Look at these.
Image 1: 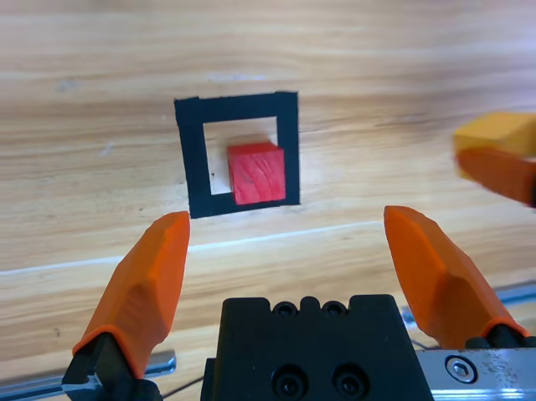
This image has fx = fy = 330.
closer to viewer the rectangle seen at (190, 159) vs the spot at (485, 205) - the rectangle seen at (190, 159)
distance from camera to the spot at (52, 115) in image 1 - 9.8 inches
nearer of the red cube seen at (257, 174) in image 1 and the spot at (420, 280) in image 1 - the spot at (420, 280) in image 1
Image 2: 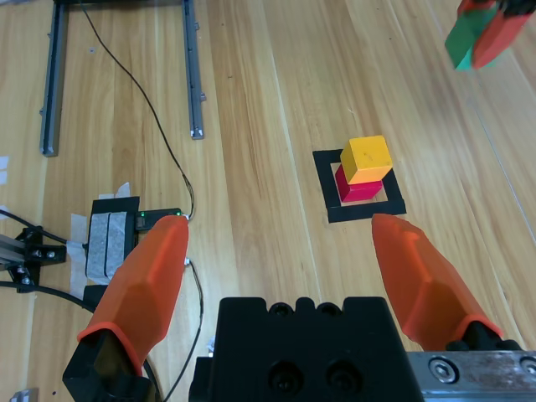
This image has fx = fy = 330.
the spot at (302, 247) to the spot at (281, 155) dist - 4.9 inches
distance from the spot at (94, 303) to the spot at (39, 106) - 11.2 inches
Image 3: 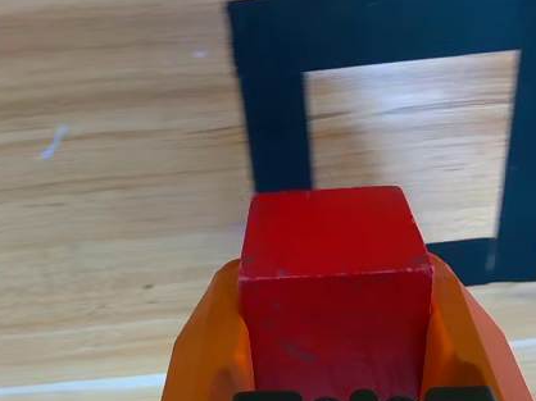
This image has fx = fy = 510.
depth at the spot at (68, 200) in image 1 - 10.6 inches
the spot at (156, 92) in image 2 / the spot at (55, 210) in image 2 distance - 8.1 inches
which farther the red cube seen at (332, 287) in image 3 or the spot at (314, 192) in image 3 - the spot at (314, 192) in image 3
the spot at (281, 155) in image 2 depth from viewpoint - 17.2 inches
